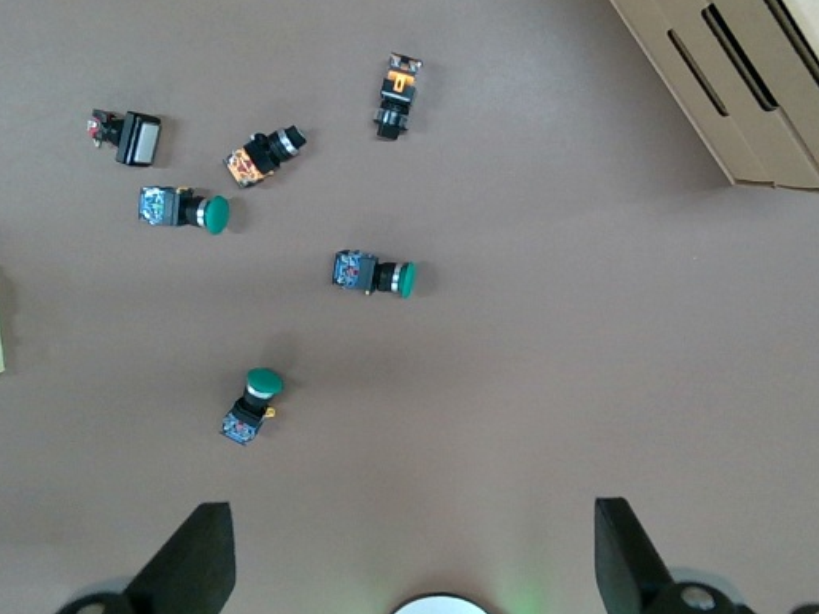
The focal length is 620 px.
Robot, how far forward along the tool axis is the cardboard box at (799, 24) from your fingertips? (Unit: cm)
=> Approx. 21.1 cm.
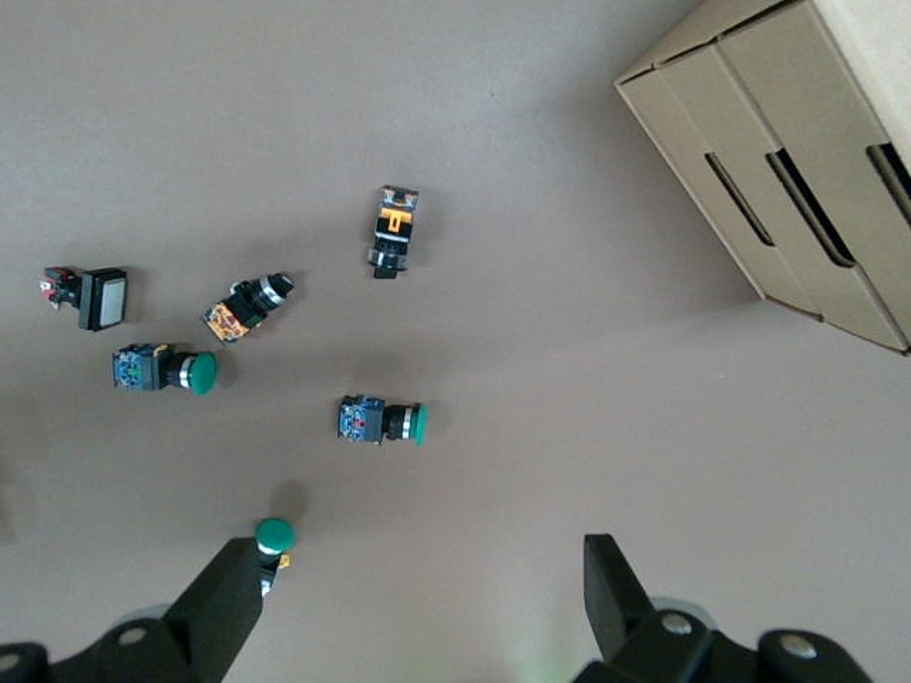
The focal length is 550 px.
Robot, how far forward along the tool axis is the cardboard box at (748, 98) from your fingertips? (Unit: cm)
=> Approx. 15.3 cm.
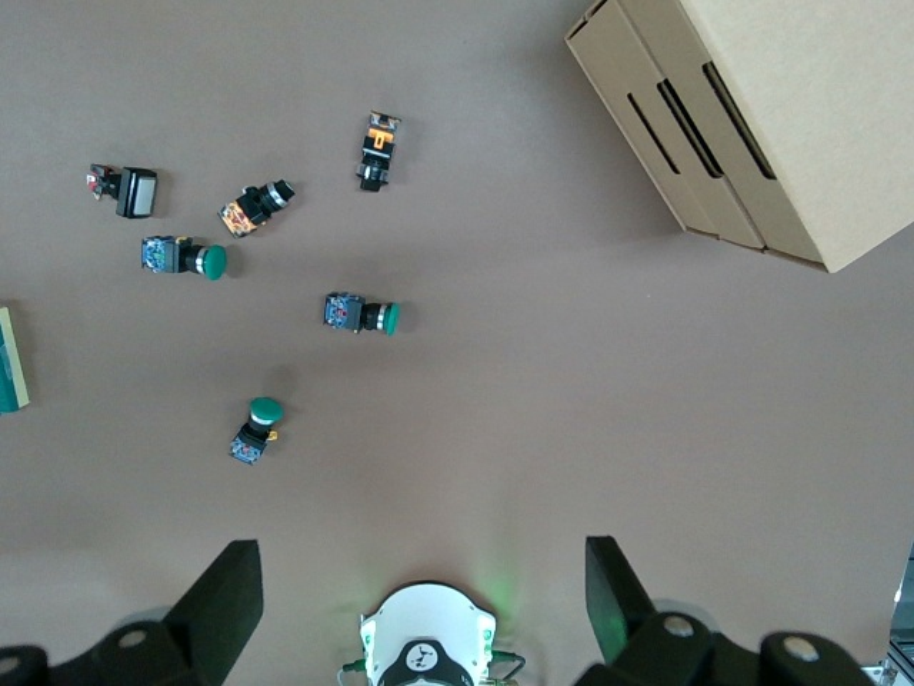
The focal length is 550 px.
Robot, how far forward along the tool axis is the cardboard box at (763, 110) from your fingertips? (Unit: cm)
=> Approx. 19.8 cm.
